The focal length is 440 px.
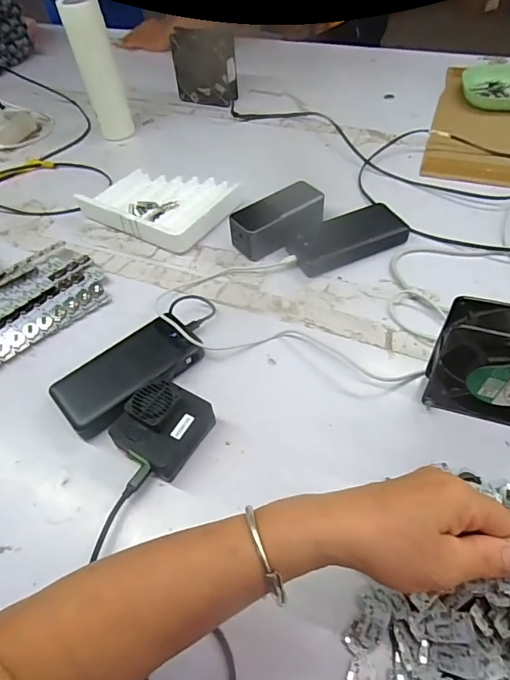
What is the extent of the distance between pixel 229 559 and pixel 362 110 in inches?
33.64

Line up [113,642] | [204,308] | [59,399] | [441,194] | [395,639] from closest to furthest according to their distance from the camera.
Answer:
[113,642] < [395,639] < [59,399] < [204,308] < [441,194]

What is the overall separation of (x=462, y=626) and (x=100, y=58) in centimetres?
92.5

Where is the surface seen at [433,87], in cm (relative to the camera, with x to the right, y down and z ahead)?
(34.8, -49.1, 86.6)

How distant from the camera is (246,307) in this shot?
54.4 centimetres

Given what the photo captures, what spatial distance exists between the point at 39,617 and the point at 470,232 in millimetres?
619

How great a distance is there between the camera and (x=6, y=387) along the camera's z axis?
497 millimetres

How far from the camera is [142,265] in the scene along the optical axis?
0.617 metres

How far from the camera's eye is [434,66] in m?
0.918

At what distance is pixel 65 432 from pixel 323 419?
0.262m

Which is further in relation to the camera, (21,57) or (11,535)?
(21,57)

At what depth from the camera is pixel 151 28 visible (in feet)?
3.824

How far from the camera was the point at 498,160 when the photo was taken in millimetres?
696

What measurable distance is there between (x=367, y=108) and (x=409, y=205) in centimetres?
32.6

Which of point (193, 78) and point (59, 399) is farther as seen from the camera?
point (193, 78)

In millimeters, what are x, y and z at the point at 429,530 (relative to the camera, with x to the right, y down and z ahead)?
(95, 103, 241)

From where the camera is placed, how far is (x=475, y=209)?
0.637m

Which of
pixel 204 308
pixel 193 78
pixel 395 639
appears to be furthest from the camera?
pixel 193 78

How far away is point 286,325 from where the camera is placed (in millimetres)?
524

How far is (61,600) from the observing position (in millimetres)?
250

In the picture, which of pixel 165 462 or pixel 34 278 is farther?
pixel 34 278

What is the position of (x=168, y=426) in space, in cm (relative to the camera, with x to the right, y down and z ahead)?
(-8.0, 8.0, 41.1)

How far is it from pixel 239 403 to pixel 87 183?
1.714ft
